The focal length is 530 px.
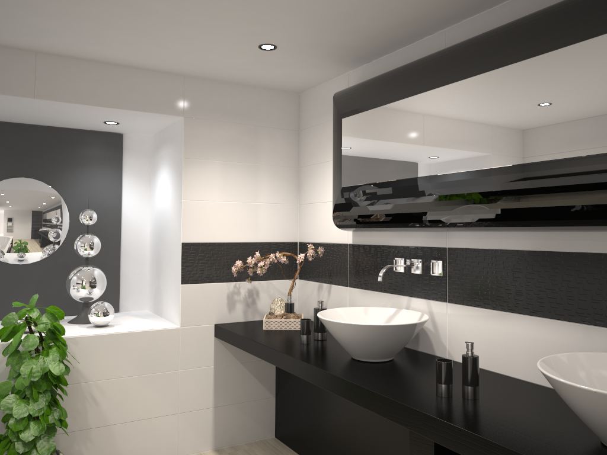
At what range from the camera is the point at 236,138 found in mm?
3713

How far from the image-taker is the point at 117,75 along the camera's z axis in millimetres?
3313

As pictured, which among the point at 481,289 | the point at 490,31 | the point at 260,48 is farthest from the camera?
the point at 260,48

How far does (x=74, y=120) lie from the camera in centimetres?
366

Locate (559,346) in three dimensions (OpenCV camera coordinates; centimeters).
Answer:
(103, 55, 211)

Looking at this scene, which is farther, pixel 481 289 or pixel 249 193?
pixel 249 193

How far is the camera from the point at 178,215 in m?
3.57

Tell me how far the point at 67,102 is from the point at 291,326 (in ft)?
6.42

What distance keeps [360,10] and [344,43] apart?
0.44m

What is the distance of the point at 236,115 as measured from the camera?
147 inches

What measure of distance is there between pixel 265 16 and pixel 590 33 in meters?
1.44

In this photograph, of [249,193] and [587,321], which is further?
[249,193]

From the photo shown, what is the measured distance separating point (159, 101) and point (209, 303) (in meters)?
1.39

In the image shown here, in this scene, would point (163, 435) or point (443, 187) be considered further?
point (163, 435)

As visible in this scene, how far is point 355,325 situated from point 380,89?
4.02ft

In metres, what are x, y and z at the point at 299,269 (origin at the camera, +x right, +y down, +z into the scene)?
(-0.03, 0.40, 3.54)

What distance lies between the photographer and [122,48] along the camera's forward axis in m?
3.02

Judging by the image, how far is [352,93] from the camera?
299 cm

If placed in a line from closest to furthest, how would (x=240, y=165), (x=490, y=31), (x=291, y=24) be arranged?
1. (x=490, y=31)
2. (x=291, y=24)
3. (x=240, y=165)

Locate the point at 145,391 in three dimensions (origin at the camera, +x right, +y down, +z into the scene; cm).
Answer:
(-100, 115, 334)

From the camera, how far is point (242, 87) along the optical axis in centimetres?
375

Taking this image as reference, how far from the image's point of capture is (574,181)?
71.5 inches

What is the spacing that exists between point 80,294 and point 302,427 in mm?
1731
